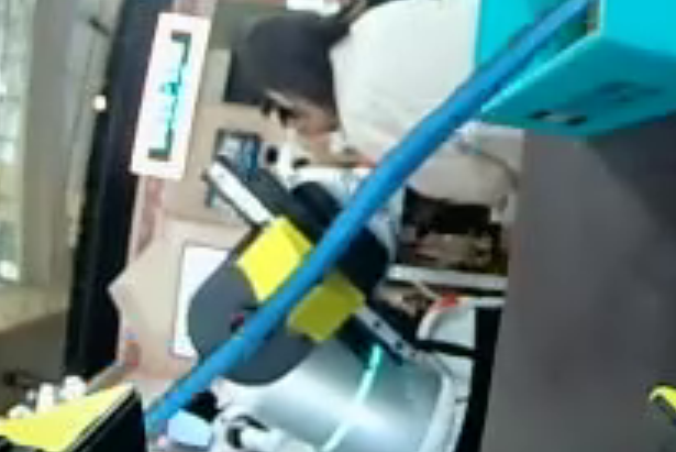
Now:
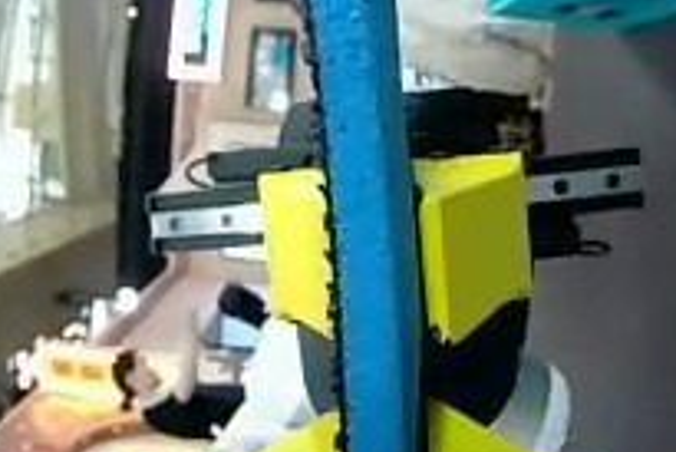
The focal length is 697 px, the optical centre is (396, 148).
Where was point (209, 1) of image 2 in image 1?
[177, 99]
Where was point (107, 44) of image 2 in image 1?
[72, 132]
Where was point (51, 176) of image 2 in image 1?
[5, 257]
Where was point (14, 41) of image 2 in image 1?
out of view
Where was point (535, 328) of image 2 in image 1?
[493, 417]
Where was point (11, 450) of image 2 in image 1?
out of view
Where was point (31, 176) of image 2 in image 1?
out of view
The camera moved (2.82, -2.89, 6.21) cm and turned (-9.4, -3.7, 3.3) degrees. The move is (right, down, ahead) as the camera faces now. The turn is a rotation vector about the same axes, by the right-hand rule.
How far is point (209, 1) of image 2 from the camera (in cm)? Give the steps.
In image 1: (177, 99)
Lens distortion: too large to triangulate
Depth ~ 671.6 cm
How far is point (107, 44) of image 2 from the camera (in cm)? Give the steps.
In image 1: (72, 132)
Lens distortion: too large to triangulate
Depth ~ 669.0 cm
